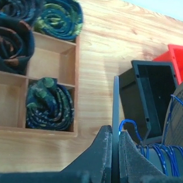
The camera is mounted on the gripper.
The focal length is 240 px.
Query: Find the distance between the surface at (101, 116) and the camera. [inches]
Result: Estimated at 19.7 in.
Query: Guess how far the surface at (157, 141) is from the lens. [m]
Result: Looks like 0.491 m.
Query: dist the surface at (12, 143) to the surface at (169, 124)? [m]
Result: Around 0.279 m, point to point.
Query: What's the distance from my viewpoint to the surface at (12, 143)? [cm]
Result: That's 40.4 cm.
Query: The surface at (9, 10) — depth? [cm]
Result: I'd say 44.2 cm.
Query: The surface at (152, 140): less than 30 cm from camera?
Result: no
